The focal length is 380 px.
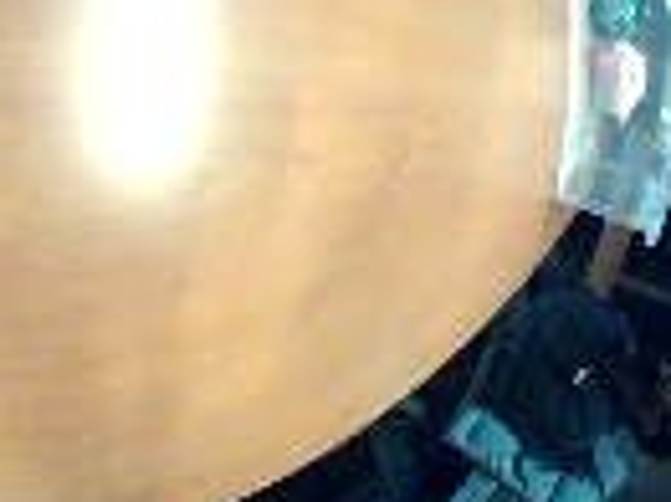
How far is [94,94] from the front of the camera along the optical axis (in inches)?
3.89

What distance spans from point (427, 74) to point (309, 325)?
0.550 ft

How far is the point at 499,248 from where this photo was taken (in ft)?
1.542

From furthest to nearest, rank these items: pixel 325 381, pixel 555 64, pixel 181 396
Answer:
1. pixel 555 64
2. pixel 325 381
3. pixel 181 396

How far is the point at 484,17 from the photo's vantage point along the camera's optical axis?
25.7cm

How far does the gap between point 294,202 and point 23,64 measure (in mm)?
133

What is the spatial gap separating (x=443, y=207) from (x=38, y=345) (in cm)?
27.5

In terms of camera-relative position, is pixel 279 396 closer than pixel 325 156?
No

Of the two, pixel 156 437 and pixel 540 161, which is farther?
pixel 540 161

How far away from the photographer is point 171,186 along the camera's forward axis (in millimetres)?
136

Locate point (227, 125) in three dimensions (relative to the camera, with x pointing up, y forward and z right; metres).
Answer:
(0.048, 0.141, -0.041)

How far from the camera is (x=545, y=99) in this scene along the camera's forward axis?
17.09 inches

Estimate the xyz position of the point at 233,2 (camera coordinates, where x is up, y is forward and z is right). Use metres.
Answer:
(0.090, 0.117, -0.034)

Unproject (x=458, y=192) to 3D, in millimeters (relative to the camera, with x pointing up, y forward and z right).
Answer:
(42, 318, 100)

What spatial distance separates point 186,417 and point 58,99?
0.605ft

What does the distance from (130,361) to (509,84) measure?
1.181ft

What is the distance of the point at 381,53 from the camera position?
188 millimetres

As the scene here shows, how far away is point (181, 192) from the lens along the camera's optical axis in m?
0.140

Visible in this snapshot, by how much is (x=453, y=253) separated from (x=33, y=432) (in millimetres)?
330

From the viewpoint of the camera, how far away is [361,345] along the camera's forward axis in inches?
12.07

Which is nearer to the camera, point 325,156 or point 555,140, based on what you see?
point 325,156

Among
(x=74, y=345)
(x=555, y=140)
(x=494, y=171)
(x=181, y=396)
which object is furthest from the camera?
(x=555, y=140)

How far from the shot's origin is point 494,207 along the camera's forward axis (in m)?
0.401
